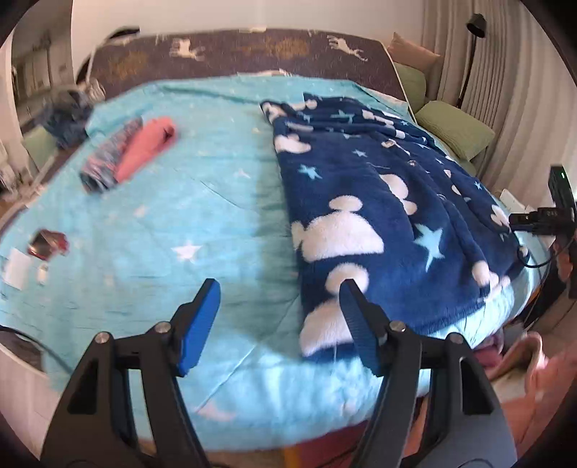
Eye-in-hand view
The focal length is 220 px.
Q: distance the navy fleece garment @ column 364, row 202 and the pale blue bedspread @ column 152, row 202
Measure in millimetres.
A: 255 millimetres
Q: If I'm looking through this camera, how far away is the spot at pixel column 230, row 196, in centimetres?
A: 24.8 centimetres
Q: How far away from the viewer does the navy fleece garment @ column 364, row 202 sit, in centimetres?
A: 20.8 centimetres
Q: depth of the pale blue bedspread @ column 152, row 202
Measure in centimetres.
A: 25.7 centimetres
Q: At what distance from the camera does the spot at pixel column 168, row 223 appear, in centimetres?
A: 22.1 centimetres
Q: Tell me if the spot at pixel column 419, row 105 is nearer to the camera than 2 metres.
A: yes
